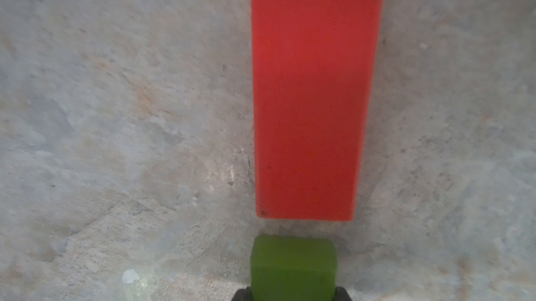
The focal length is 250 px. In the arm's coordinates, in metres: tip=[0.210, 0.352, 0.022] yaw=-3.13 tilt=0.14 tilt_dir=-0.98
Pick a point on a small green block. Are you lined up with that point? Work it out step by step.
Small green block: at (293, 282)
Spot straight below the gripper: (292, 296)
Gap right in the picture ≈ 0.001 m
Gap up in the picture ≈ 0.011 m
Picture right, in the arm's axes = (cos(yaw), sin(yaw)) = (cos(-3.13), sin(-3.13)) = (-1.000, -0.012)
Picture up, in the arm's axes = (-sin(yaw), cos(yaw)) = (0.012, -1.000)
Move = gap right × picture right + gap up × picture up = 0.001 × (-1.000, -0.012) + 0.011 × (0.012, -1.000) = (-0.001, -0.011) m
Goal = tip + move = (0.210, 0.352) + (-0.001, -0.011) = (0.209, 0.341) m
Length of the move = √((-0.001)² + (-0.011)²) = 0.011 m
Lined up (within 0.02 m)? 0.011 < 0.02, so yes
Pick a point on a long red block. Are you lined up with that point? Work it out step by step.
Long red block: at (314, 88)
Spot straight below the gripper: (292, 296)
Gap right in the picture ≈ 0.006 m
Gap up in the picture ≈ 0.072 m
Picture right, in the arm's axes = (cos(yaw), sin(yaw)) = (cos(-3.13), sin(-3.13)) = (-1.000, -0.012)
Picture up, in the arm's axes = (-sin(yaw), cos(yaw)) = (0.012, -1.000)
Move = gap right × picture right + gap up × picture up = 0.006 × (-1.000, -0.012) + 0.072 × (0.012, -1.000) = (-0.005, -0.072) m
Goal = tip + move = (0.210, 0.352) + (-0.005, -0.072) = (0.205, 0.280) m
Length of the move = √((-0.005)² + (-0.072)²) = 0.072 m
Lined up (within 0.02 m)? 0.072 ≥ 0.02, so no
